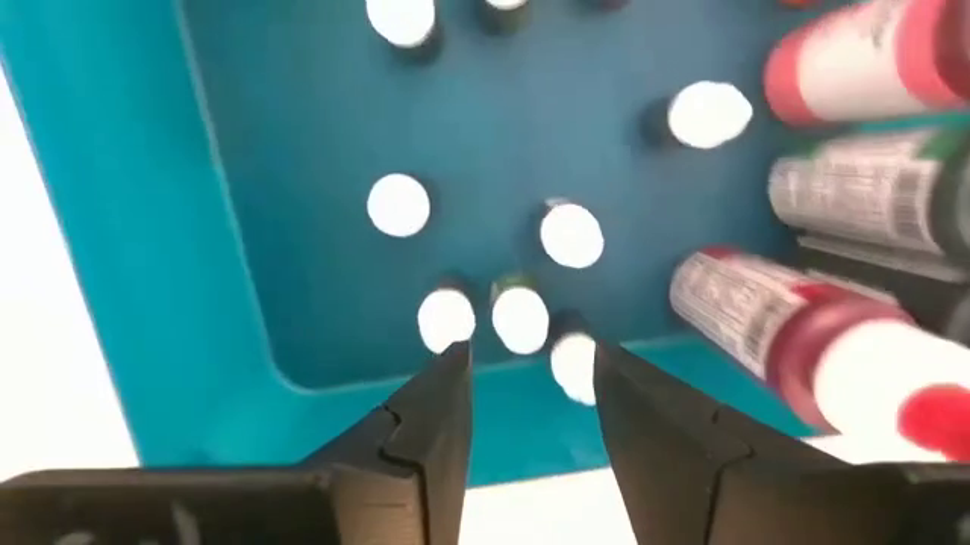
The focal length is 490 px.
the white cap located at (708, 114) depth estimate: 140 millimetres
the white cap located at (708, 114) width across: 23 millimetres
